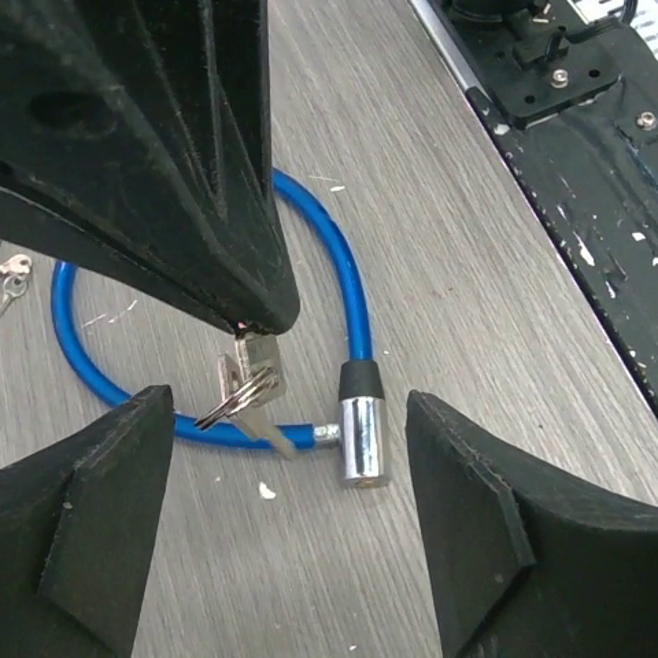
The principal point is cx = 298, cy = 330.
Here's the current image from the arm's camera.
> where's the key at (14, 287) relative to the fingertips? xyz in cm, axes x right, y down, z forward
(-18.4, -4.7, 23.8)
